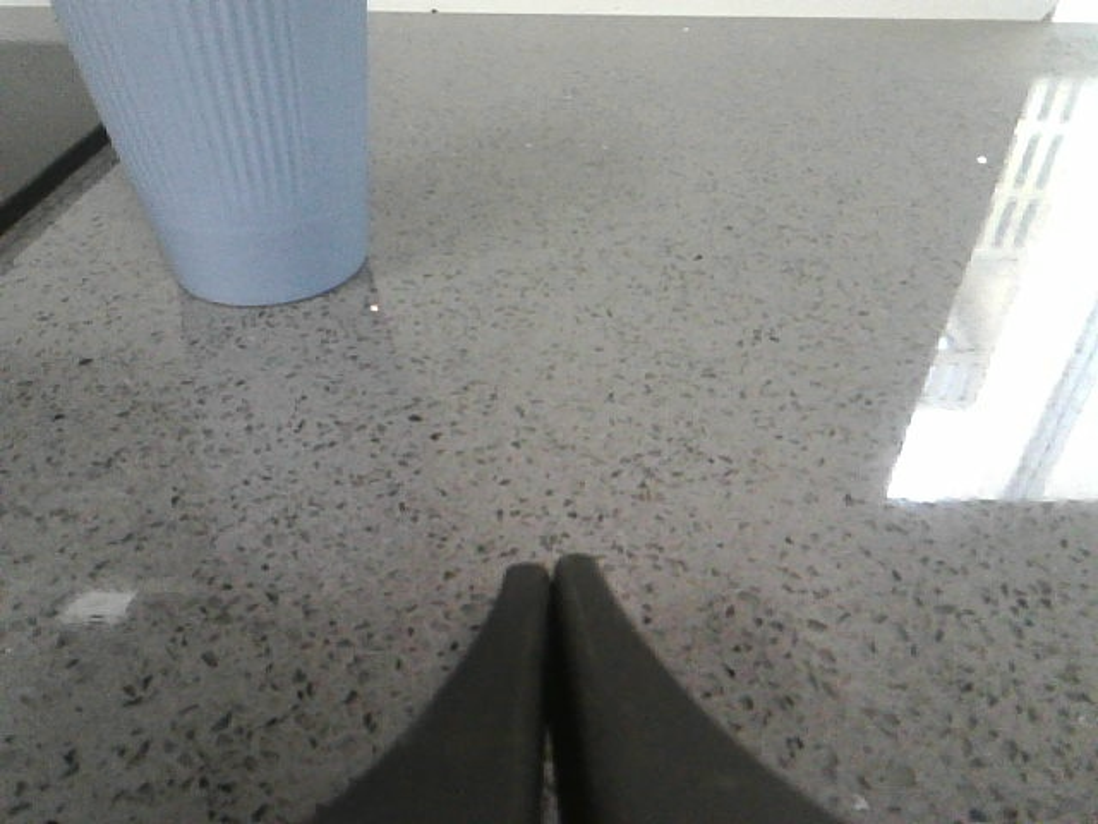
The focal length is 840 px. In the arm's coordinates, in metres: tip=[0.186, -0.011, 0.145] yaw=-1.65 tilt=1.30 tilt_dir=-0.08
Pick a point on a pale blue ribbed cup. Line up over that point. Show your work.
Pale blue ribbed cup: pixel (230, 102)
Where the gripper would land: (561, 750)
Offset right in the picture: about -0.073 m
Offset up in the picture: about 0.127 m
Picture right, in the arm's axes = (cos(yaw), sin(yaw)) = (cos(-1.65), sin(-1.65)) = (-0.079, -0.997)
Picture up, in the arm's axes = (-sin(yaw), cos(yaw)) = (0.997, -0.079)
Move = offset right * picture right + offset up * picture up = -0.073 * (-0.079, -0.997) + 0.127 * (0.997, -0.079) = (0.132, 0.063) m
New position = tip + move = (0.186, -0.011) + (0.132, 0.063) = (0.318, 0.052) m
Length of the move = sqrt(0.132^2 + 0.063^2) = 0.146 m
Already lined up (within 0.02 m)? 0.146 >= 0.02, so no
